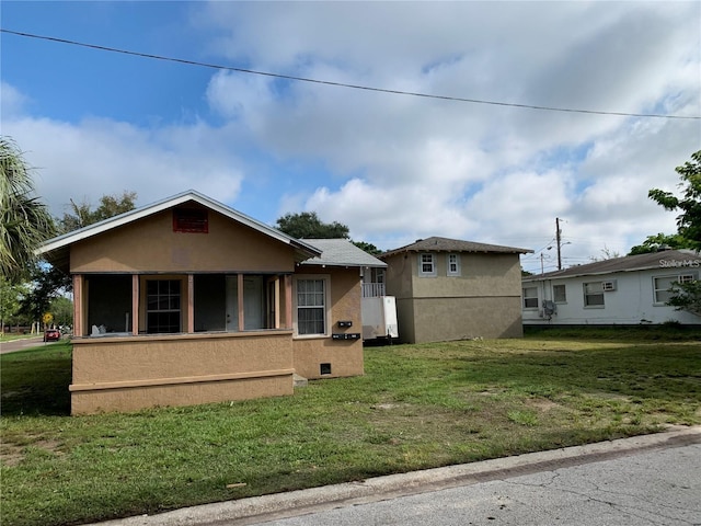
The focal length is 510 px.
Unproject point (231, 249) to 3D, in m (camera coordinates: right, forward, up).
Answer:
(-2.40, 10.29, 0.28)

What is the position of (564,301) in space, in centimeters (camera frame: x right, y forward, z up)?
(1196, 2842, -217)

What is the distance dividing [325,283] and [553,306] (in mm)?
20149

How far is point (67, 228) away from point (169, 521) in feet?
74.6

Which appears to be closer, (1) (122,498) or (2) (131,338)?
(1) (122,498)

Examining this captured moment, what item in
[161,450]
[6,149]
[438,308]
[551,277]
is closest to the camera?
[161,450]

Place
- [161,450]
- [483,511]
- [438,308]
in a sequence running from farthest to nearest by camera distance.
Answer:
[438,308], [161,450], [483,511]

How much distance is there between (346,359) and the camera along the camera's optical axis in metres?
12.7

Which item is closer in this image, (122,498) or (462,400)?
(122,498)

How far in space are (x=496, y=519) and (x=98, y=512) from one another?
3.42 m

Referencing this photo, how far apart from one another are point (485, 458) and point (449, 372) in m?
6.89

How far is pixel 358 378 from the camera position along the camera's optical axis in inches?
474

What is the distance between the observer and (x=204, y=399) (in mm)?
9586

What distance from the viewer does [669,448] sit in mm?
6188

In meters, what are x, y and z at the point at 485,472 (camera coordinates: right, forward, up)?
(1.45, 5.44, -2.24)

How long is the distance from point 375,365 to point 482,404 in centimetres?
630

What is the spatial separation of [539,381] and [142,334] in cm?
800

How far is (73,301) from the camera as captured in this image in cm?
905

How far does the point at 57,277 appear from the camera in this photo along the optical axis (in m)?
22.8

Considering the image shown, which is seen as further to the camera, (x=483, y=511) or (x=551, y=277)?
(x=551, y=277)

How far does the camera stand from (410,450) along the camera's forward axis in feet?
19.9

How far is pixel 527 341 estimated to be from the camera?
22609 mm

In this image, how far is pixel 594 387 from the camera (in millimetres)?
10078
